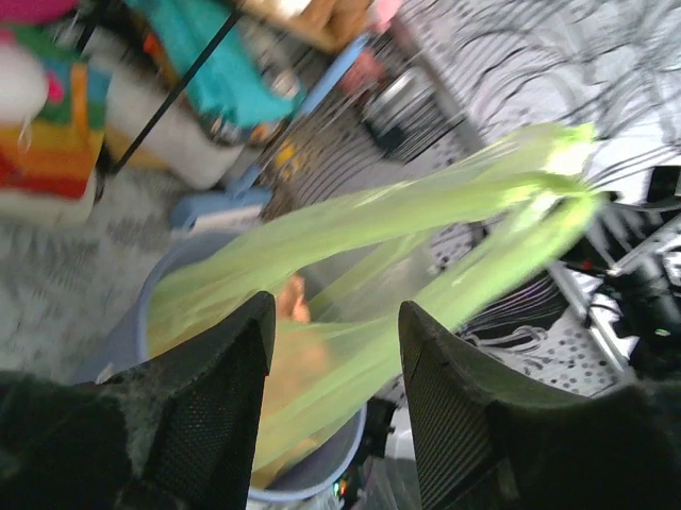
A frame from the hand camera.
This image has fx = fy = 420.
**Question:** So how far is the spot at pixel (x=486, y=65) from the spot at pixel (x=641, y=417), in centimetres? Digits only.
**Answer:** 91.2

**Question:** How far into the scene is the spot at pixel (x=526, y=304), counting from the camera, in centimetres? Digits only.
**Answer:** 83.3

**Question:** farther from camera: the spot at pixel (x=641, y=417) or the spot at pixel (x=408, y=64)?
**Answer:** spot at pixel (x=408, y=64)

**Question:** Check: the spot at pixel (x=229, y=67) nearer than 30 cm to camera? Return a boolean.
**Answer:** false

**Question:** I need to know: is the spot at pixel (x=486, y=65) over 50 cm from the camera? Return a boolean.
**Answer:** true

